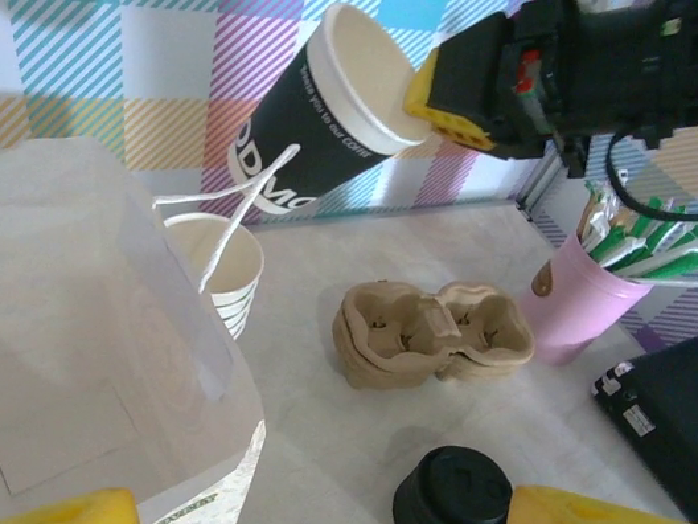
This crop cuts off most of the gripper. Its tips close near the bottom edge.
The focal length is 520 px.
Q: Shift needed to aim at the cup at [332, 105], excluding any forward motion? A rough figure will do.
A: Right: 7 millimeters; up: 55 millimeters
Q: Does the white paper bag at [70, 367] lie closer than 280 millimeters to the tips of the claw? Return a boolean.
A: False
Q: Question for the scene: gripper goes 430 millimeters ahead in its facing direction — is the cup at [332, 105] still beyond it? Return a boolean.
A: False
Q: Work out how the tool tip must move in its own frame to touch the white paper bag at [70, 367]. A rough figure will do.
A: Left: 215 millimeters; down: 163 millimeters; forward: 319 millimeters
